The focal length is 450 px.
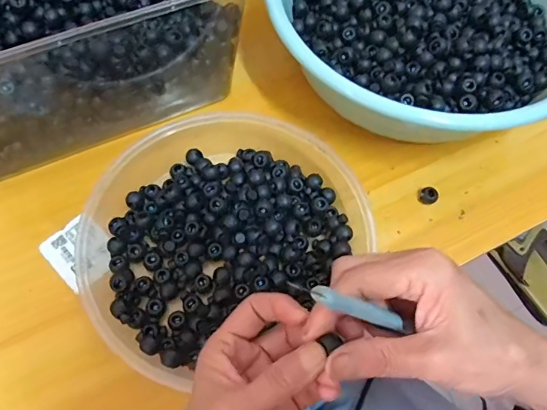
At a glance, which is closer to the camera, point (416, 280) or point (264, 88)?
point (416, 280)

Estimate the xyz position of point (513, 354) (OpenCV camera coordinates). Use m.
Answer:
(0.115, 0.072, 0.216)

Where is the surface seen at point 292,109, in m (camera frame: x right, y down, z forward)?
(0.019, -0.098, 0.459)

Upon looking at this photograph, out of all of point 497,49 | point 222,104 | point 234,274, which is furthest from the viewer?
point 222,104

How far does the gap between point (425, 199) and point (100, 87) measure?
0.972ft

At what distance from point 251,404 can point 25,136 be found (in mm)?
293

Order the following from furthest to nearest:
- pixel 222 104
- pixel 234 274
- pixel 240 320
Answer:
pixel 222 104, pixel 234 274, pixel 240 320

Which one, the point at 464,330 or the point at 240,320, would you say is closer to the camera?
the point at 464,330

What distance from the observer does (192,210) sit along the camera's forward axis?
37.8cm

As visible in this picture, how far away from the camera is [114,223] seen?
14.59 inches

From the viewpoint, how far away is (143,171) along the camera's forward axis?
422 millimetres

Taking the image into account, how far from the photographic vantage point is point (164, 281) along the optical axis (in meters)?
0.357

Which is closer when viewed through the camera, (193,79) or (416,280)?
(416,280)

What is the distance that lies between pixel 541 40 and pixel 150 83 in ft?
1.217

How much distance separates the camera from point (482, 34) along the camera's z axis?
39.9cm

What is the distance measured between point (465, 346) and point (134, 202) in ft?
0.913

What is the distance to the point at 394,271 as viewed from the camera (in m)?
0.228

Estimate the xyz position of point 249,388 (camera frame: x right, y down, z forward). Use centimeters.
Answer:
(-1.2, 9.3, 22.4)

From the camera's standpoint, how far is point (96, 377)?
368mm

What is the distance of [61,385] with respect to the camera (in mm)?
350

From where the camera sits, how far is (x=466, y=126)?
0.340 metres

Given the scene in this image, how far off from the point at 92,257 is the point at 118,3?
0.234 metres

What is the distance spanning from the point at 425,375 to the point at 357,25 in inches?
12.93
